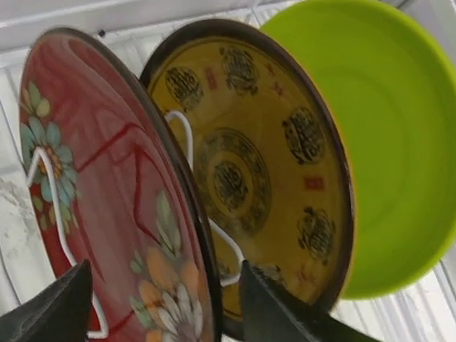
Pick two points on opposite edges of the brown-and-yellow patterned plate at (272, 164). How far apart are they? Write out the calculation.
True size ≈ 13.3 cm
Edge pixels: (198, 21), (336, 299)
Size in the image = √((336 − 198)² + (299 − 21)²) = 310 px
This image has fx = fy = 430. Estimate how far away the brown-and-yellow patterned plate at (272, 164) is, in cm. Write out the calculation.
Distance = focal length × true size ÷ size in the image = 430 × 13.3 ÷ 310 = 18.4 cm
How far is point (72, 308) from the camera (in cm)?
11.9
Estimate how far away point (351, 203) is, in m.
0.149
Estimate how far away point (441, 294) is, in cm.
32.1
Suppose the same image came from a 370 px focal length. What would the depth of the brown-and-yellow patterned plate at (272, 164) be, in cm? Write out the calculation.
Distance = focal length × true size ÷ size in the image = 370 × 13.3 ÷ 310 = 15.9 cm
